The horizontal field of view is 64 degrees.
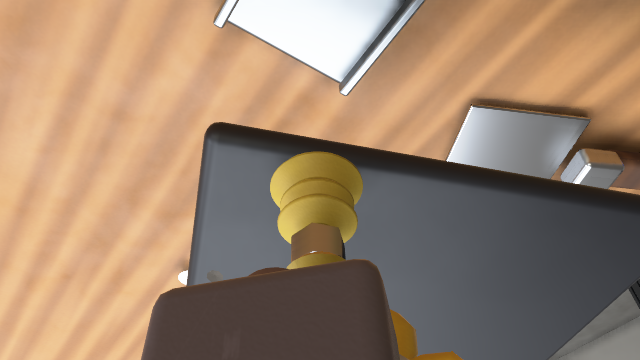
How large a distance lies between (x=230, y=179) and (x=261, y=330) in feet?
0.249

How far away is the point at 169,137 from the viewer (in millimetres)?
326

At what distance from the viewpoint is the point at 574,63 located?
11.75 inches

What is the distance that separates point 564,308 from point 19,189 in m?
0.344

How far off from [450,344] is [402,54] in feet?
0.539

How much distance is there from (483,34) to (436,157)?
92 millimetres

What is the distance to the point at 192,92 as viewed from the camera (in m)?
0.303

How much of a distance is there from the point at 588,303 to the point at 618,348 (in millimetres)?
2280

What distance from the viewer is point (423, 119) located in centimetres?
32.3

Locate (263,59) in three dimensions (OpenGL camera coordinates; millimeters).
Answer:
(-32, 68, -289)

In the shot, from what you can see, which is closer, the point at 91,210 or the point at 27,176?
the point at 27,176

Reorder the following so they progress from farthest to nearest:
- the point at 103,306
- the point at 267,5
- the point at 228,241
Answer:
the point at 103,306
the point at 267,5
the point at 228,241

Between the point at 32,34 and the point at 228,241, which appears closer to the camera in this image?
the point at 228,241

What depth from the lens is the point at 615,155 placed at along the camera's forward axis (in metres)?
0.331

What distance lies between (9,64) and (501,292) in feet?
0.921

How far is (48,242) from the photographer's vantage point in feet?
1.290

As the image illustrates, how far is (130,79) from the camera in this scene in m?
0.295

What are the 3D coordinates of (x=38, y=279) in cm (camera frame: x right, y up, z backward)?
(-23.6, -8.3, -42.6)

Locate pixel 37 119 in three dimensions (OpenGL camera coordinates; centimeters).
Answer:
(-17.3, 3.7, -31.2)

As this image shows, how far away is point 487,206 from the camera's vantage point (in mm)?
144

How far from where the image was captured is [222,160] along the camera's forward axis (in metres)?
0.129

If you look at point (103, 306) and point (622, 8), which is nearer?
point (622, 8)

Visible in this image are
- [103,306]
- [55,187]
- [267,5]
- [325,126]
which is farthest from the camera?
[103,306]
